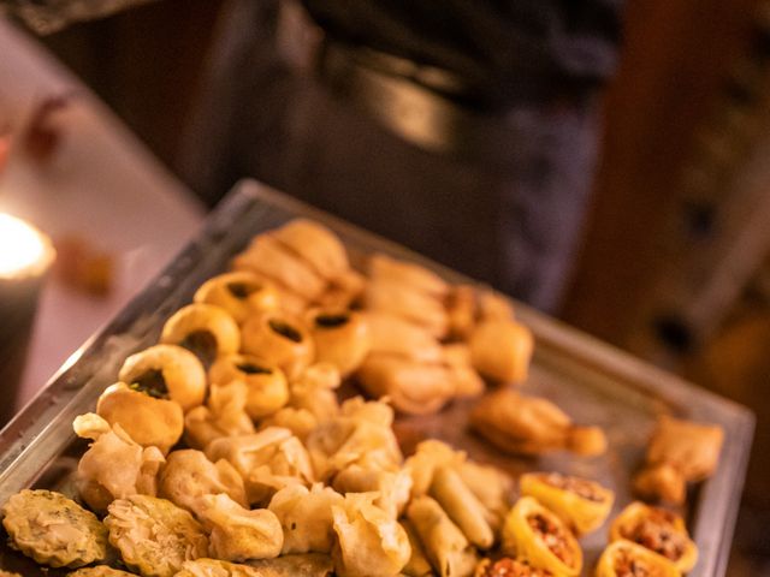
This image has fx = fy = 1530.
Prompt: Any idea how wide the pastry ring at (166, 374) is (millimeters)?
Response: About 35 mm.

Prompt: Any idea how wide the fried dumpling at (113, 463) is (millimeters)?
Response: About 40 mm.

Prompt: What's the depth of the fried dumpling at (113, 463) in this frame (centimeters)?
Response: About 59.0 cm.

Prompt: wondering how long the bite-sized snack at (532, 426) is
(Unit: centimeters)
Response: About 6.6 cm.

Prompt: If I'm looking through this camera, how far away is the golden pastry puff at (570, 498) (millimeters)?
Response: About 670 mm.

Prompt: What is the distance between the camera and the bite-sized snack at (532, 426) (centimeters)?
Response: About 72.7 cm.

